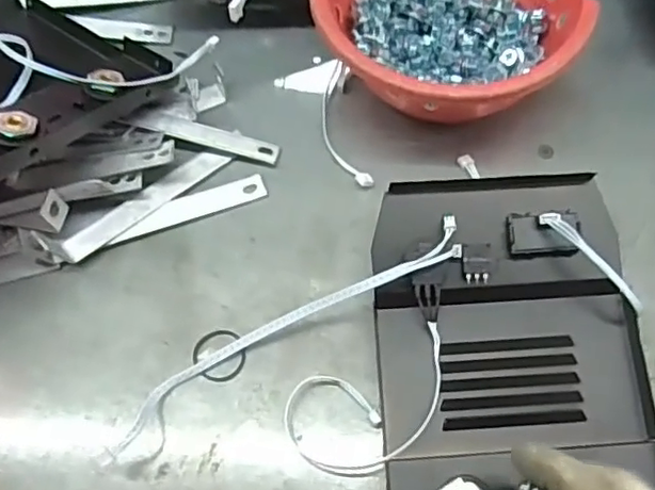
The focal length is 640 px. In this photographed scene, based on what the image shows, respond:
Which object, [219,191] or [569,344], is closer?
[569,344]

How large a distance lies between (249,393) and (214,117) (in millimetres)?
199

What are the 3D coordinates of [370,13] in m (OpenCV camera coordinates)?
(0.032, -0.157, 0.453)

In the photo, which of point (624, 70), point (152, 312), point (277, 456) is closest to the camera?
point (277, 456)

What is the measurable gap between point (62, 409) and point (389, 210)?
225 millimetres

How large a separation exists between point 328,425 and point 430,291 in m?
0.10

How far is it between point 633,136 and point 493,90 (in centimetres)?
14.0

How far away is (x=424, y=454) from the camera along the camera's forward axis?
34.3cm

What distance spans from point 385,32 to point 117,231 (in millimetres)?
224

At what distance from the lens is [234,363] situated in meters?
0.39

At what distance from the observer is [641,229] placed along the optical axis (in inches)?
16.16

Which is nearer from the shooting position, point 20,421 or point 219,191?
point 20,421

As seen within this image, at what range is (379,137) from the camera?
0.45 metres

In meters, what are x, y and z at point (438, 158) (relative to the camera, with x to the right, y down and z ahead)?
(0.078, -0.058, 0.441)

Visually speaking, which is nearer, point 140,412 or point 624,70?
point 140,412

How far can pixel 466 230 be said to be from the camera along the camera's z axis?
373 mm

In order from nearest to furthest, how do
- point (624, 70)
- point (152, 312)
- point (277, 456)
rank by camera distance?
1. point (277, 456)
2. point (152, 312)
3. point (624, 70)

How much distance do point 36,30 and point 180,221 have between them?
192mm

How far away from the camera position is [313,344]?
15.25 inches

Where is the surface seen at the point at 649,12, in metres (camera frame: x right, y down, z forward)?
(0.252, -0.179, 0.494)

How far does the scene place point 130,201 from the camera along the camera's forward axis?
0.43 m

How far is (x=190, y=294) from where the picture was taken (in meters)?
0.41

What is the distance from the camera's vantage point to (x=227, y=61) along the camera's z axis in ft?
1.63
